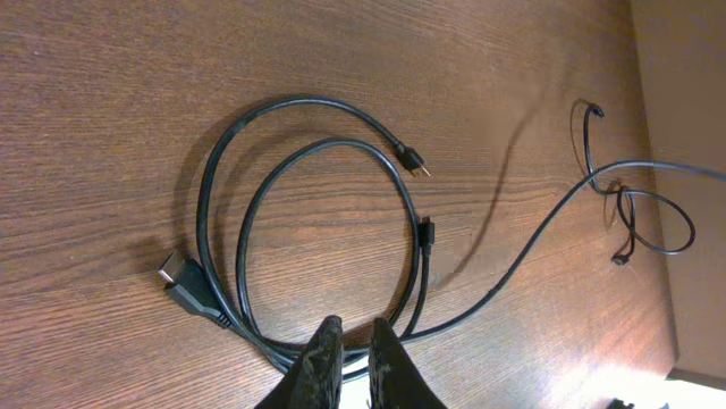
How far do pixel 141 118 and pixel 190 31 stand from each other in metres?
0.062

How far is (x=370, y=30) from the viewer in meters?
0.304

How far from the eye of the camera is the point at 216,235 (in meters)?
0.214

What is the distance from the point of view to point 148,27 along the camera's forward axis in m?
0.202

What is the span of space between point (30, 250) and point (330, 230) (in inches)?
6.32

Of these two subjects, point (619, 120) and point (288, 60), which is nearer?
point (288, 60)

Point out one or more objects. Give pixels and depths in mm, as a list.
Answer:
- small plug (419,168): 320 mm
- flat plug (182,278): 189 mm

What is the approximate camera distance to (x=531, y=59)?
0.476 meters

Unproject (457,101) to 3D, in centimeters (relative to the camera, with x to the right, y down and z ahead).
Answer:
(9.4, -10.4, 36.9)

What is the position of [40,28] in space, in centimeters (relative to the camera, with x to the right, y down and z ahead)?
(-15.3, -8.4, 17.3)

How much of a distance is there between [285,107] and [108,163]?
0.360 feet

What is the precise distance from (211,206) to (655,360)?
2.691 ft

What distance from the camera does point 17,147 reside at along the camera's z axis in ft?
0.539

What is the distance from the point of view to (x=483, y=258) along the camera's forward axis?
1.221 feet

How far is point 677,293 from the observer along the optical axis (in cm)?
76.3

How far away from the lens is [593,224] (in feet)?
1.810

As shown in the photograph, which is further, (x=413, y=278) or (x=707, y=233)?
(x=707, y=233)
